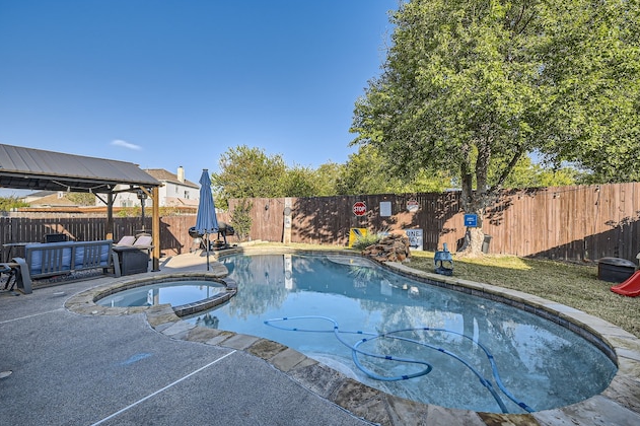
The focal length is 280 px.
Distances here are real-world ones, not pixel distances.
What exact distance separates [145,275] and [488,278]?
25.2ft

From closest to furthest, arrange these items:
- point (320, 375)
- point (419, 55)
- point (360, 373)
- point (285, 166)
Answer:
1. point (320, 375)
2. point (360, 373)
3. point (419, 55)
4. point (285, 166)

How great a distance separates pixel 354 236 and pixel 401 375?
9.23m

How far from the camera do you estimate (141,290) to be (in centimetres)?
592

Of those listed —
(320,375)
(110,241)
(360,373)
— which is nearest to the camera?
(320,375)

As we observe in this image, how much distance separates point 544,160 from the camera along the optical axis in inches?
315

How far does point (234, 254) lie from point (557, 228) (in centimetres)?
1094

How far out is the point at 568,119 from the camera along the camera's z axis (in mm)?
6168

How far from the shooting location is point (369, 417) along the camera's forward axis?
6.18ft

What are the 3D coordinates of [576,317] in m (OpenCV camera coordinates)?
(3.37, 1.38, 3.71)

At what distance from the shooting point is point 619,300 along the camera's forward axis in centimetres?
451

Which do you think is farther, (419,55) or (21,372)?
(419,55)

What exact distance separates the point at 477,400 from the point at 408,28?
8990 mm

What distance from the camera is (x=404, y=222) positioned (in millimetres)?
11368

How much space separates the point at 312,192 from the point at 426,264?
1409cm

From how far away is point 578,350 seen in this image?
3.36 metres

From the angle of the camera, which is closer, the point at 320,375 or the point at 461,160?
the point at 320,375

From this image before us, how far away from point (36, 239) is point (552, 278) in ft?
45.1

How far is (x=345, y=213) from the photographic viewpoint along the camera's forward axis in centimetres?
1276

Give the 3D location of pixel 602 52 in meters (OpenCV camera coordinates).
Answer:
(6.16, -3.50, 6.16)

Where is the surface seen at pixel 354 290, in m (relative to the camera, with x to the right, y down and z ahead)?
(0.80, 1.81, 6.60)

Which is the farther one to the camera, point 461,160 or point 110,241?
point 461,160

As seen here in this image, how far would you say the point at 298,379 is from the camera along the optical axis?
233 cm
